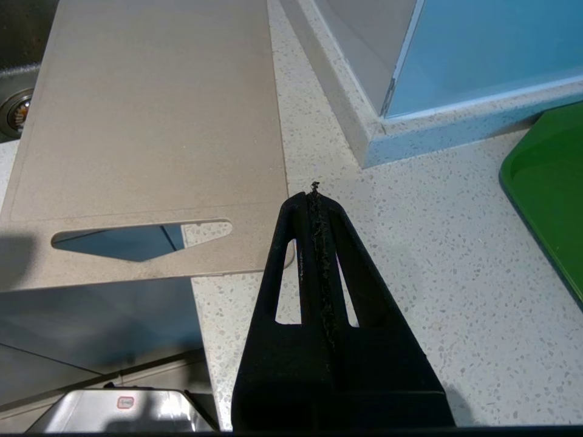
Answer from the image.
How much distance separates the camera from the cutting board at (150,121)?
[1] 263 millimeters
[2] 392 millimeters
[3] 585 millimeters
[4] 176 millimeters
2
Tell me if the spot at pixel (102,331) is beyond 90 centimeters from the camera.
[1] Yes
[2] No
2
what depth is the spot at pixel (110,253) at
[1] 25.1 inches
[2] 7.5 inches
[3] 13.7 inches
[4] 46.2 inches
3
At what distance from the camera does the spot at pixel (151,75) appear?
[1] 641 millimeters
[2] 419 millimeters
2
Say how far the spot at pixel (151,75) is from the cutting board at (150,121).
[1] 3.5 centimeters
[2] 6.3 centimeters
2
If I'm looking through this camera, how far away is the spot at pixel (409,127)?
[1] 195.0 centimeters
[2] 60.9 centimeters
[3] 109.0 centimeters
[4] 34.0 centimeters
4
